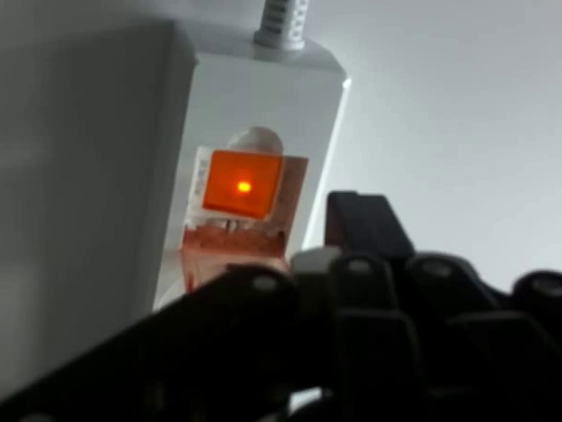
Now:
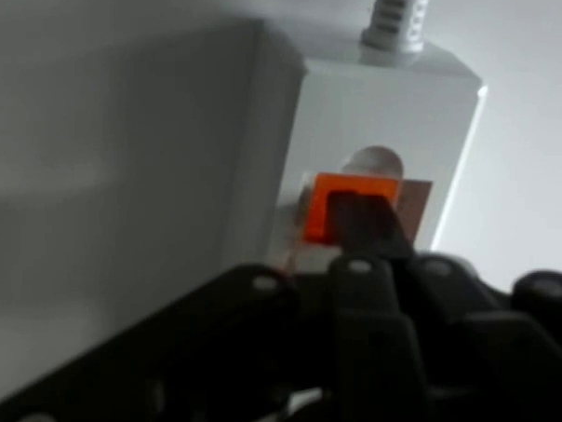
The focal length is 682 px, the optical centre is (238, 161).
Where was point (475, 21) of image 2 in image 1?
[358, 27]
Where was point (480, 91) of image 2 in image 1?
[345, 83]
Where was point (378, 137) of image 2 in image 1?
[260, 119]
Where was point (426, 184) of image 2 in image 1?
[303, 161]
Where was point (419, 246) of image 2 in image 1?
[300, 214]
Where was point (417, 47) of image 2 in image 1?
[299, 45]
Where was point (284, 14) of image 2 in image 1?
[193, 17]
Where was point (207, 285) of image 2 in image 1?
on the gripper
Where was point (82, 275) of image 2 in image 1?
[20, 244]
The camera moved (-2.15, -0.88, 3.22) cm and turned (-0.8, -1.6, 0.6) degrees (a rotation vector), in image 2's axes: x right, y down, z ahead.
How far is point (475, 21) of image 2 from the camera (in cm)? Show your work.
Same point in image 1: (358, 27)
Lens distortion: small
Corrected for the turn = (358, 27) rotated by (0.8, 1.6, -0.6) degrees = (377, 15)
Shift in x = 377 - 475 = -98 px
Pixels from centre = 377 - 238 = 139 px
Depth = (focal length · move right - pixels from centre · move ahead) / shift = (682 · (-2.15) - 139 · 3.22) / (-98) = (-1466.3 - 447.58) / (-98) = -1913.88 / (-98) = 19.5 cm
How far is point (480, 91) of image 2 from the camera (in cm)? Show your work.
Same point in image 1: (345, 83)
Lens distortion: small
Corrected for the turn = (345, 83) rotated by (0.8, 1.6, -0.6) degrees = (364, 72)
Shift in x = 364 - 480 = -116 px
Pixels from centre = 364 - 238 = 126 px
Depth = (focal length · move right - pixels from centre · move ahead) / shift = (682 · (-2.15) - 126 · 3.22) / (-116) = (-1466.3 - 405.72) / (-116) = -1872.02 / (-116) = 16.1 cm
